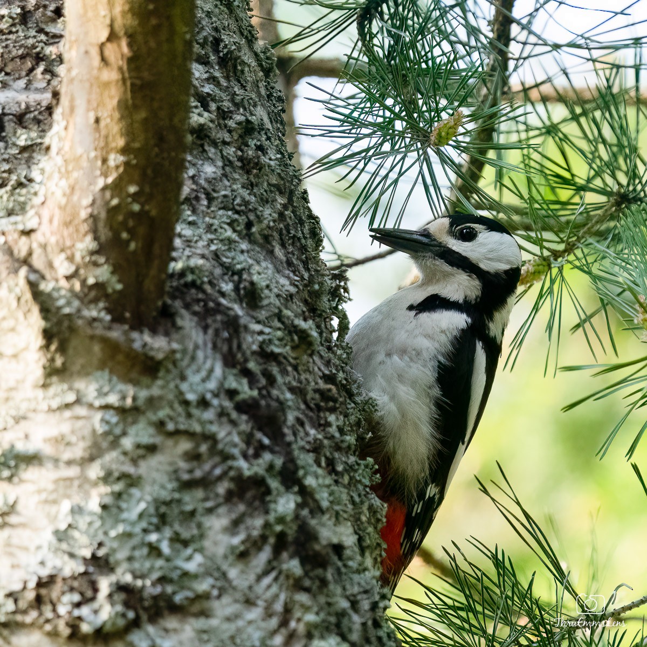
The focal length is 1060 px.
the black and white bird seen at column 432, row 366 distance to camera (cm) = 39.6
